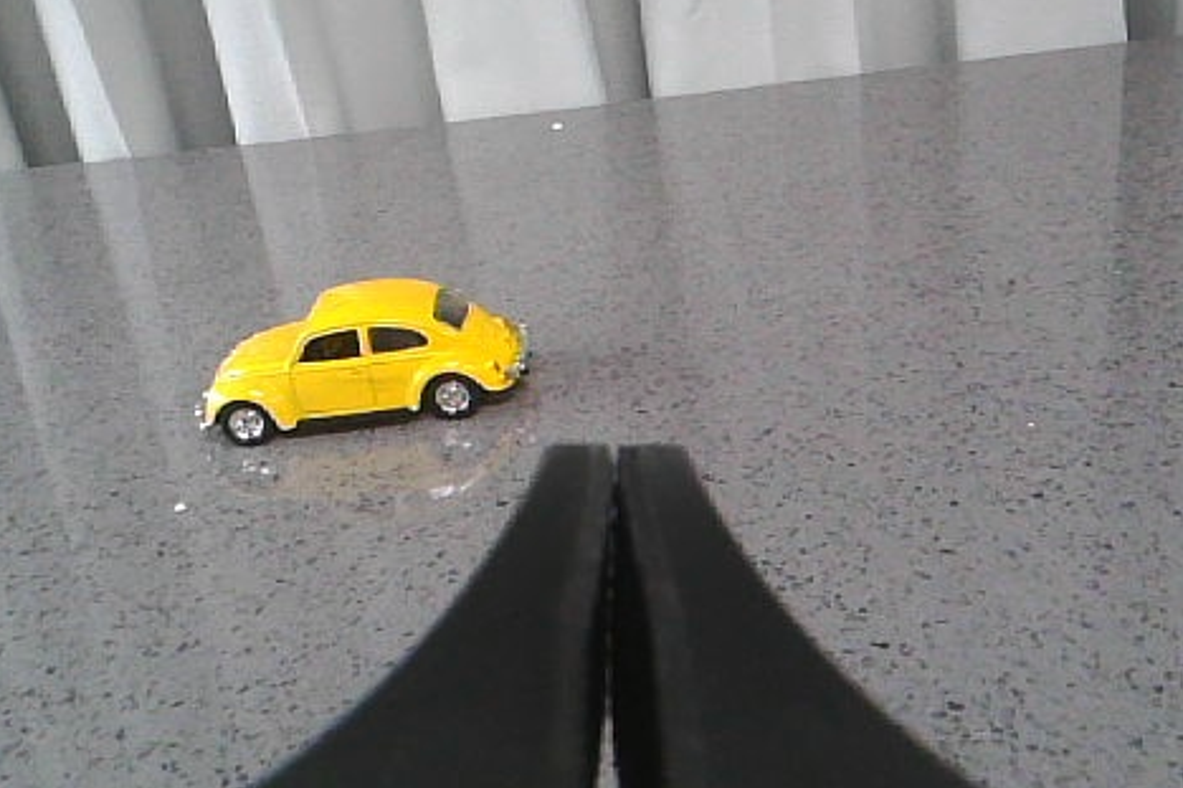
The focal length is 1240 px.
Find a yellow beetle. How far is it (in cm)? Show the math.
Pixel: (381, 345)
Edge pixels: (217, 374), (526, 333)
Span in pixels = √((526 − 217)² + (374 − 333)²) = 312 px
Physical span ≈ 10.3 cm
Distance = focal length × physical span / span in pixels = 1240 × 10.3 / 312 = 40.9 cm
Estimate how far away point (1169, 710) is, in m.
0.258
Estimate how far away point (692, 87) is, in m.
0.749
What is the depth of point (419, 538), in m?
0.352
